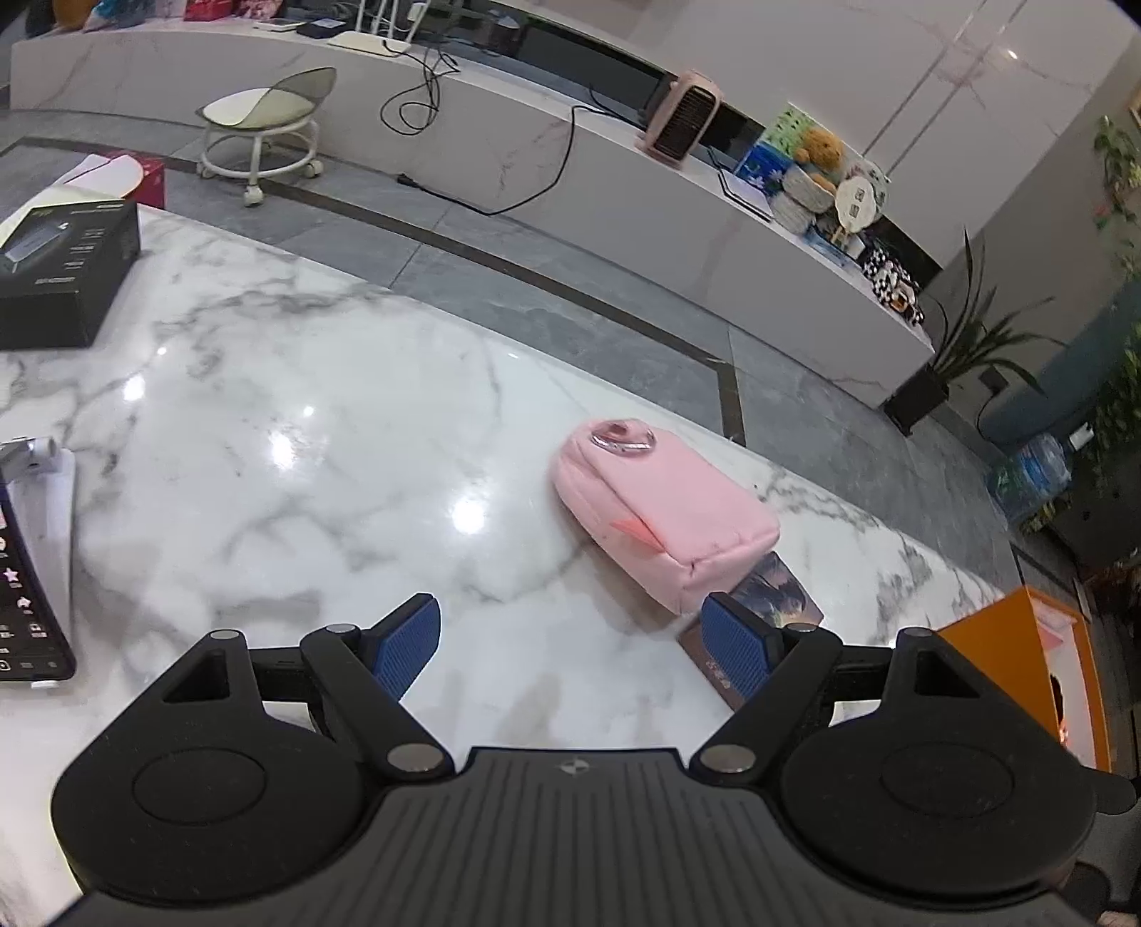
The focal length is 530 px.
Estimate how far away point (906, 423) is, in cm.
157.4
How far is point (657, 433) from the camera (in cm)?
31.5
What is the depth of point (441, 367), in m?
0.315
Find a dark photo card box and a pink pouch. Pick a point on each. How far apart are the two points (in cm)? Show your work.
Dark photo card box: at (770, 590), depth ≈ 29.5 cm
Pink pouch: at (671, 519), depth ≈ 24.1 cm
Difference across the image ≈ 8.6 cm
Depth difference = 29.5 - 24.1 = 5.4 cm
Straight-line distance = sqrt(difference across the image^2 + depth difference^2) = sqrt(8.6^2 + 5.4^2) = 10.2 cm
